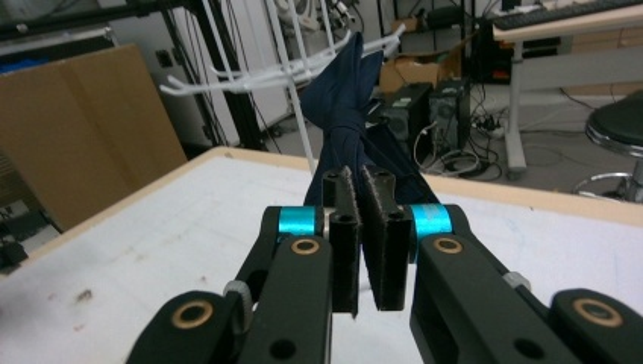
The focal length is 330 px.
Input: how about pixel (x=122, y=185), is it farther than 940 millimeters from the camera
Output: yes
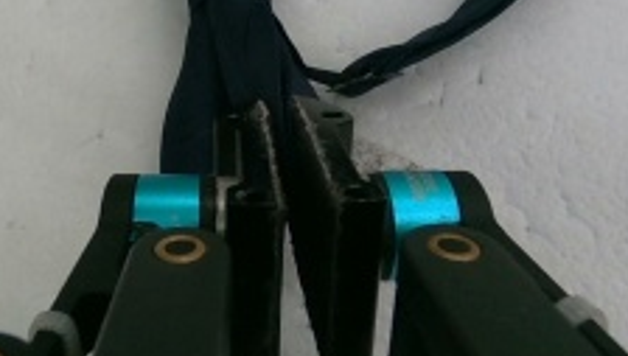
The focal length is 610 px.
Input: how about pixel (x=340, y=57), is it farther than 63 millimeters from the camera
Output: yes
